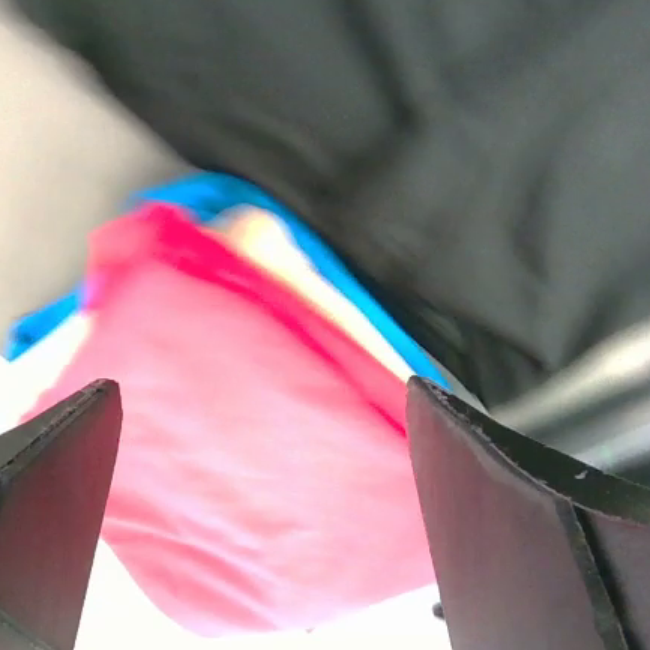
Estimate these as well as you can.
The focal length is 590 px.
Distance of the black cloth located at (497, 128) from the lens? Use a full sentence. The camera's distance to the black cloth located at (497, 128) comes out to 216 millimeters.
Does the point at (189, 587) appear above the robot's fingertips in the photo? No.
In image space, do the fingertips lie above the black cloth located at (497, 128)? No.
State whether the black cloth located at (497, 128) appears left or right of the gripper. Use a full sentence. Relative to the end effector, the black cloth located at (497, 128) falls on the right.
